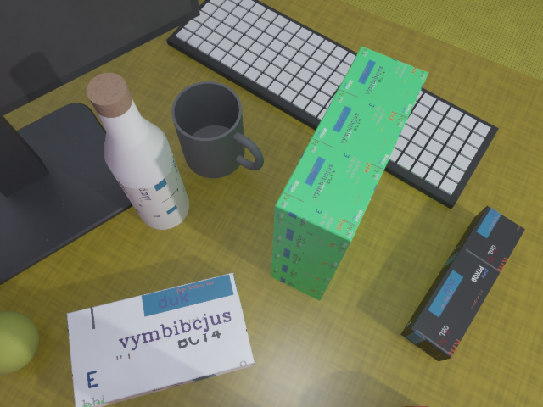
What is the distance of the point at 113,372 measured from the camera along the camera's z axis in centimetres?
47.4

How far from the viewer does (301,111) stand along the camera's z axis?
0.62m

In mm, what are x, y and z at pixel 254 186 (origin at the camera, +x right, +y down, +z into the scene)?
(-20, -21, 593)

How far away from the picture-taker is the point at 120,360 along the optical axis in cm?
47.9

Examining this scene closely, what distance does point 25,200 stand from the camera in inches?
22.47

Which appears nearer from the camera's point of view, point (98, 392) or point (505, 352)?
point (98, 392)

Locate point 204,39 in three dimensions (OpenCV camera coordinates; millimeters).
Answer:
(-92, -224, 662)

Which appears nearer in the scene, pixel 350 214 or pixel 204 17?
pixel 350 214

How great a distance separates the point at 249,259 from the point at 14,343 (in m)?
0.25

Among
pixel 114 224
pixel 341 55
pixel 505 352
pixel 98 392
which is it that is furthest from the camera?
pixel 341 55

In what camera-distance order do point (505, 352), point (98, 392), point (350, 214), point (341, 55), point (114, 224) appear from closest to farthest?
point (350, 214)
point (98, 392)
point (505, 352)
point (114, 224)
point (341, 55)

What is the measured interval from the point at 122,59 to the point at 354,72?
0.39m

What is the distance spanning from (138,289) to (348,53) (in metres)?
0.41

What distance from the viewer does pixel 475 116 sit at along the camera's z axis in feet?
2.04

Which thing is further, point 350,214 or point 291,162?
point 291,162

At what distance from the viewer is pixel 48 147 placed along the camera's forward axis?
0.60 metres

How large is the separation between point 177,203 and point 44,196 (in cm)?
17.0

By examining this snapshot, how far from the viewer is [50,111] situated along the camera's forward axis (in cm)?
63.1

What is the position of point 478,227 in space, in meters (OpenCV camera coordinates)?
(0.227, 0.027, 0.535)

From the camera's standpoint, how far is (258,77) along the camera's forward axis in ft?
2.10

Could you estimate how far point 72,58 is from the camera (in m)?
0.46

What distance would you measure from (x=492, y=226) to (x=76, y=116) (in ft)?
1.69

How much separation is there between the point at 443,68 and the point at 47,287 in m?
0.57
